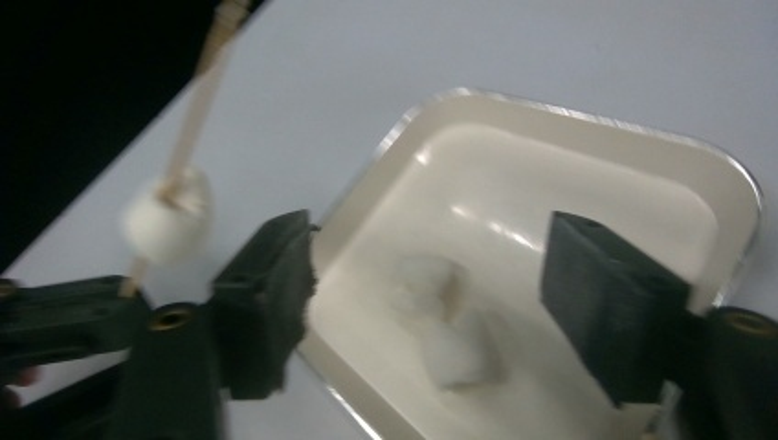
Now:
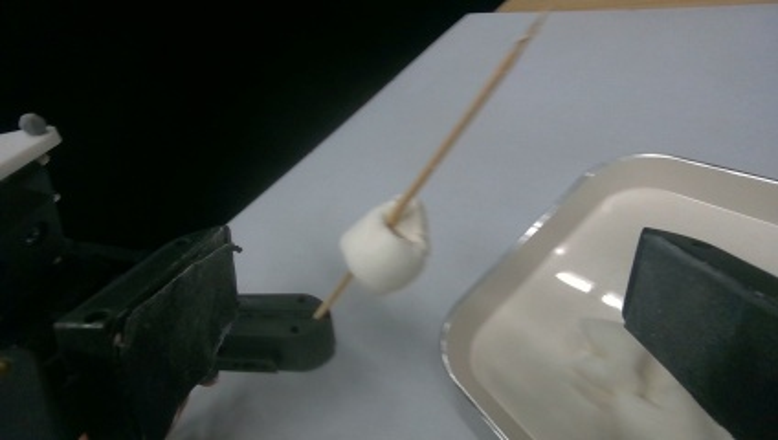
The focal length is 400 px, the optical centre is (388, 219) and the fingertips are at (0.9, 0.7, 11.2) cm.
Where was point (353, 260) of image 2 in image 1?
[136, 238]
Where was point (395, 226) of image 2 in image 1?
[172, 198]
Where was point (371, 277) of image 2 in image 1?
[152, 252]
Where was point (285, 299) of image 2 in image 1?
[87, 284]
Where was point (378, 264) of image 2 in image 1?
[156, 239]
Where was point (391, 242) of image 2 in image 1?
[167, 216]
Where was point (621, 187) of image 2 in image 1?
[442, 125]
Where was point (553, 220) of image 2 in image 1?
[378, 166]
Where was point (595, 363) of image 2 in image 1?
[406, 298]
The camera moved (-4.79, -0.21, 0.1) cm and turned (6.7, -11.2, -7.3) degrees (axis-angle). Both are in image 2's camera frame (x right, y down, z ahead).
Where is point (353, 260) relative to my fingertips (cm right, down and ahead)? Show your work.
In image 1: (136, 238)
Lens distortion: small
Corrected for the turn = (136, 238) rotated by (-6.7, 11.2, 7.3) degrees = (230, 256)
Disparity in x = 230 - 353 = -123 px
Pixels from centre = 230 - 388 = -158 px
Depth = (focal length * move right - pixels from centre * move ahead) / disparity = (400 * (-4.79) - (-158) * 0.1) / (-123) = (-1916 - (-15.8)) / (-123) = -1900.2 / (-123) = 15.4 cm
Right of the camera = (x - centre x) * depth / focal length = (353 - 388) * 15.4 / 400 = -1.3 cm
Down from the camera = (y - centre y) * depth / focal length = (260 - 219) * 15.4 / 400 = 1.6 cm
Offset = (right, down, depth) - fingertips = (-1.3, 1.6, 15.4) - (0.9, 0.7, 11.2) = (-2.2, 0.9, 4.2) cm
Would the fingertips close on that exact spot? no
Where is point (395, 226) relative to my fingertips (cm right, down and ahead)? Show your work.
In image 1: (172, 198)
Lens distortion: small
Corrected for the turn = (172, 198) rotated by (-6.7, 11.2, 7.3) degrees = (266, 224)
Disparity in x = 266 - 395 = -129 px
Pixels from centre = 266 - 388 = -122 px
Depth = (focal length * move right - pixels from centre * move ahead) / disparity = (400 * (-4.79) - (-122) * 0.1) / (-129) = (-1916 - (-12.2)) / (-129) = -1903.8 / (-129) = 14.8 cm
Right of the camera = (x - centre x) * depth / focal length = (395 - 388) * 14.8 / 400 = 0.3 cm
Down from the camera = (y - centre y) * depth / focal length = (226 - 219) * 14.8 / 400 = 0.3 cm
Offset = (right, down, depth) - fingertips = (0.3, 0.3, 14.8) - (0.9, 0.7, 11.2) = (-0.6, -0.4, 3.6) cm
Would the fingertips close on that exact spot? no
